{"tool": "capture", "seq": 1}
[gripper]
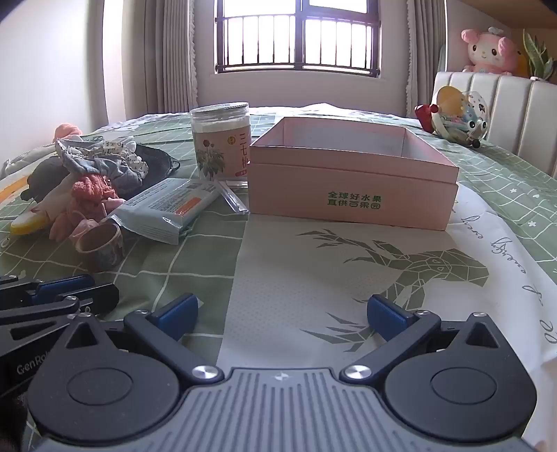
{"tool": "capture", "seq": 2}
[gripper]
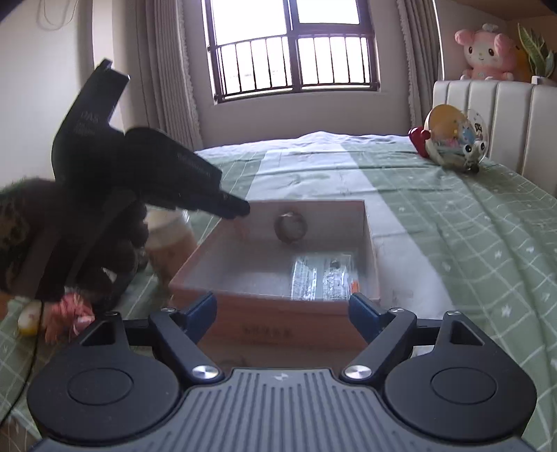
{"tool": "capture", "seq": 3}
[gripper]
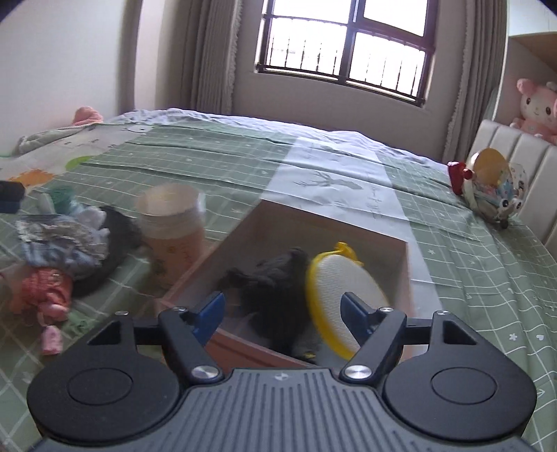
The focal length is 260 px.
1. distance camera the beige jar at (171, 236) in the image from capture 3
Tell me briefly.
The depth is 23.9 centimetres.
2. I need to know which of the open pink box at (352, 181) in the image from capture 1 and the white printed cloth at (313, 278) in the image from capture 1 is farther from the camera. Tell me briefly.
It would be the open pink box.
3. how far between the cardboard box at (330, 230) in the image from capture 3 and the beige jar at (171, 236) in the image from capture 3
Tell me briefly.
Around 18.8 centimetres.
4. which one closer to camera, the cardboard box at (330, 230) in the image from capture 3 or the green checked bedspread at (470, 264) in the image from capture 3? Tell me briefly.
The cardboard box, it seems.
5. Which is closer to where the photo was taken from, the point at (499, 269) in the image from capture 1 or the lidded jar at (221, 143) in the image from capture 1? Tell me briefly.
The closer one is the point at (499, 269) in the image from capture 1.
